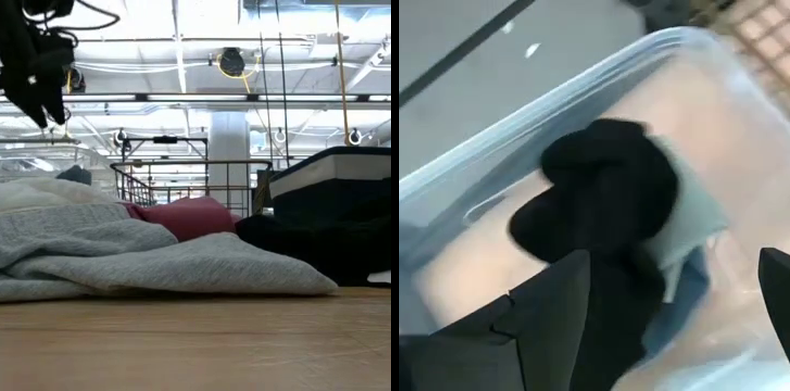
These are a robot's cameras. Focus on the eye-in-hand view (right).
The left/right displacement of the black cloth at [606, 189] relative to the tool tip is 2.9cm to the left.
